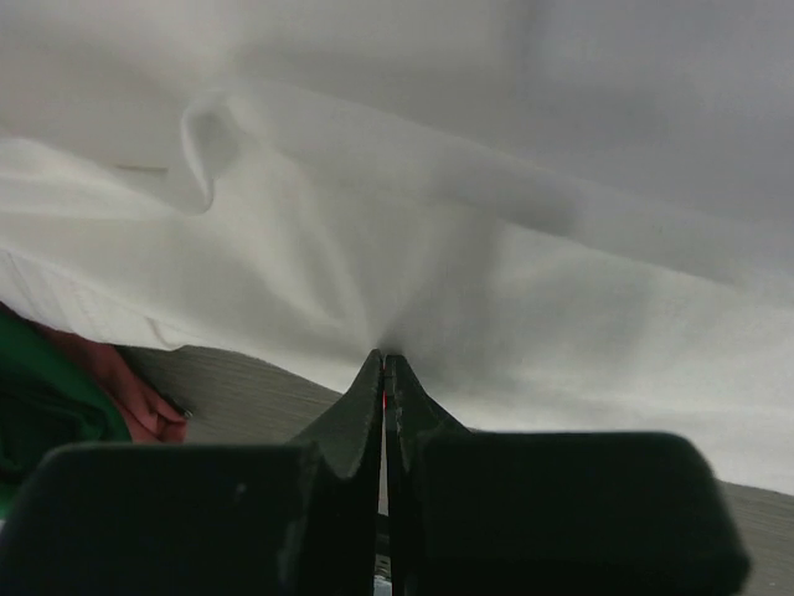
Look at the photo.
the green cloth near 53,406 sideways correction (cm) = 14.0 to the left
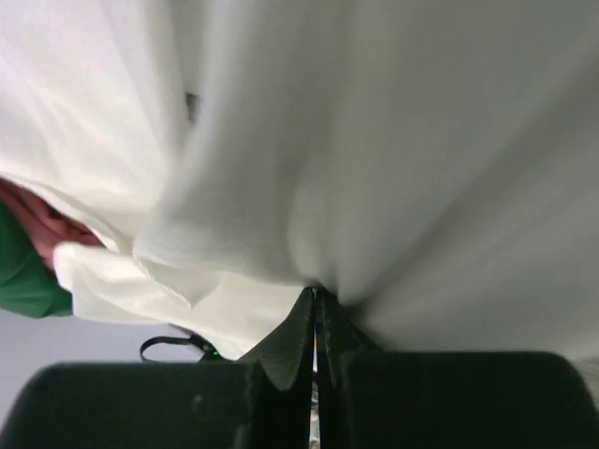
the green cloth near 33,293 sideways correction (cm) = 20.7 to the left
